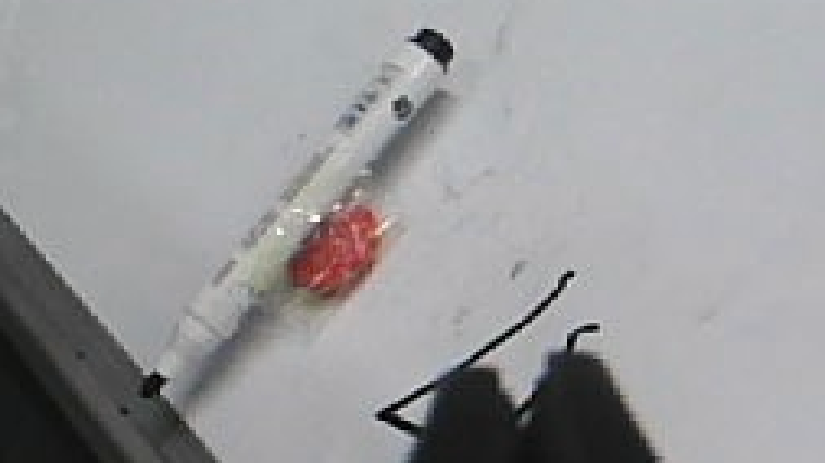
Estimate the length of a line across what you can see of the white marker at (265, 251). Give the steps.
Actual size ≈ 12.6 cm
Opposite edges: (149, 392), (443, 38)
Apparent size = √((443 − 149)² + (392 − 38)²) = 460 px
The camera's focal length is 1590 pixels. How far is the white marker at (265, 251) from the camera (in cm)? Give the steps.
Distance from the camera = focal length × actual size / apparent size = 1590 × 12.6 / 460 = 43.6 cm
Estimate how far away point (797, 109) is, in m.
0.41
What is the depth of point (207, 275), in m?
0.48
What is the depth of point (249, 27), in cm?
54.2
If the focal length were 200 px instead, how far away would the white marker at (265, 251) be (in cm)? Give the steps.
Distance from the camera = focal length × actual size / apparent size = 200 × 12.6 / 460 = 5.5 cm
